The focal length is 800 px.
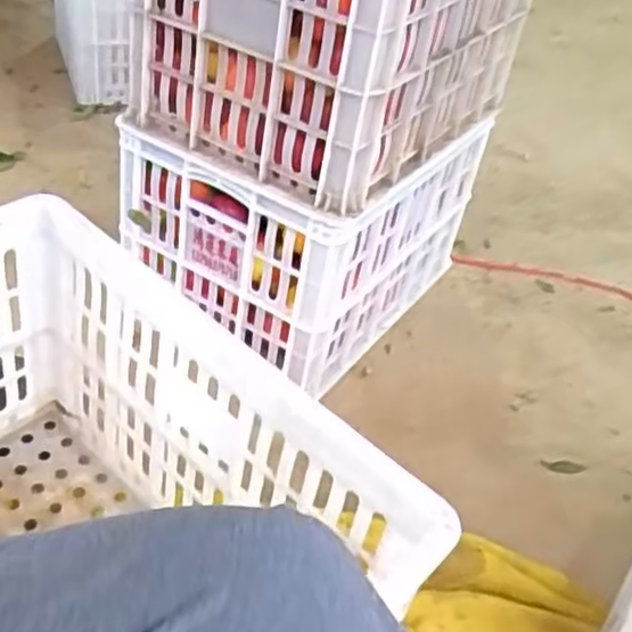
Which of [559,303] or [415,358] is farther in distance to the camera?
[559,303]

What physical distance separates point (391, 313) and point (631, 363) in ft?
1.240

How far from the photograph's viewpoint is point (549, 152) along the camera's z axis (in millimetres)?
1759

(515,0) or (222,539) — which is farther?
(515,0)

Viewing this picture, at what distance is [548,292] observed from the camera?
139.0 centimetres

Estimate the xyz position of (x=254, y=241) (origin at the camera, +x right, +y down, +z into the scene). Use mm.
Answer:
(-75, -91, 975)

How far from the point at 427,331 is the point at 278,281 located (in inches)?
13.73

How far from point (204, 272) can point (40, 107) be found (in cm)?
93.2

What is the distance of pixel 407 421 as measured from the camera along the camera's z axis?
43.46 inches

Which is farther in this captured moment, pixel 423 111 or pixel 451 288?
pixel 451 288

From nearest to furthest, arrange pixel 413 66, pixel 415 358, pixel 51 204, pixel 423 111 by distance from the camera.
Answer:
1. pixel 51 204
2. pixel 413 66
3. pixel 423 111
4. pixel 415 358

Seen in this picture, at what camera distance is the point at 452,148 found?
1.115 m

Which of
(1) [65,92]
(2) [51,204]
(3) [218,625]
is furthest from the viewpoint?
(1) [65,92]

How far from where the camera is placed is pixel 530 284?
1.401 m

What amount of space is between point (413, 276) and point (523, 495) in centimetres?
38.6

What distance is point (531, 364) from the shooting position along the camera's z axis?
1219 millimetres

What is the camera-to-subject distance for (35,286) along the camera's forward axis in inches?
32.06

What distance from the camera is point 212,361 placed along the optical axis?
2.278 ft

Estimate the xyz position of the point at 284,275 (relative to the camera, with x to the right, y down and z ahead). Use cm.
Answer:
(-3.9, -5.0, 97.8)

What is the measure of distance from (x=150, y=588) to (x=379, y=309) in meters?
0.907

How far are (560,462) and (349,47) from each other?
0.607 m

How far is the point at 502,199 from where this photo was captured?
1.620 m

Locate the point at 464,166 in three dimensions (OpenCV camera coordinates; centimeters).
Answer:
(22.4, -22.7, 122.2)
